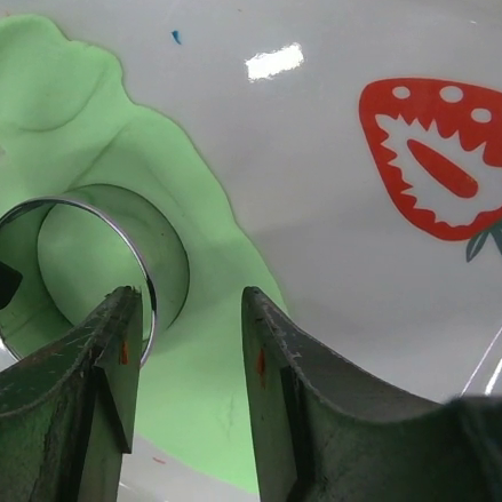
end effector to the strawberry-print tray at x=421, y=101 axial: 1.8 in
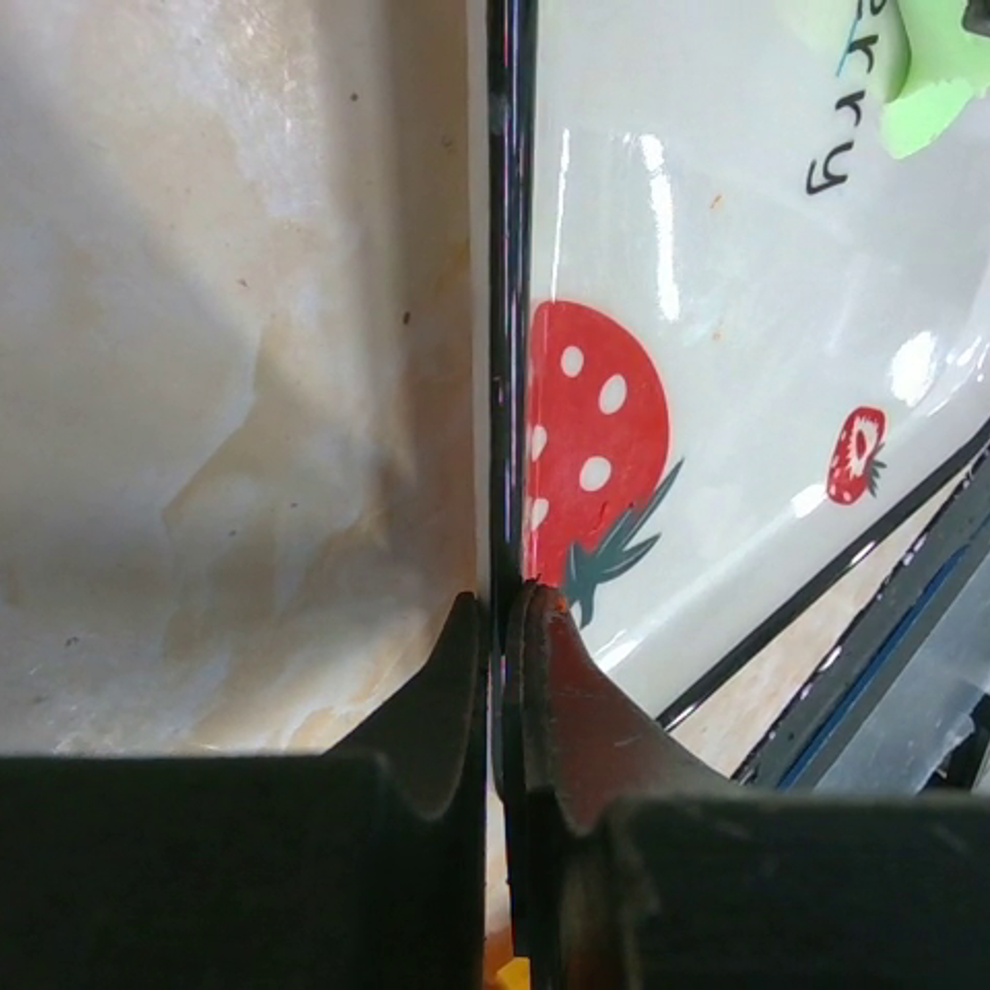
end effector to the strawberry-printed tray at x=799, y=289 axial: 3.0 in
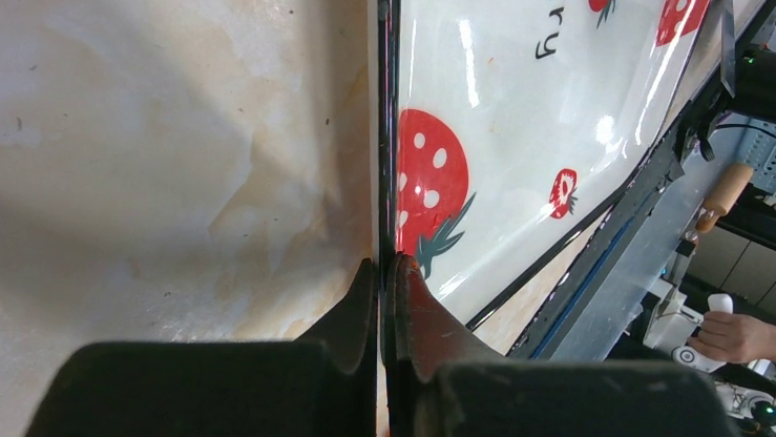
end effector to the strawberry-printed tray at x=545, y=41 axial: 3.1 in
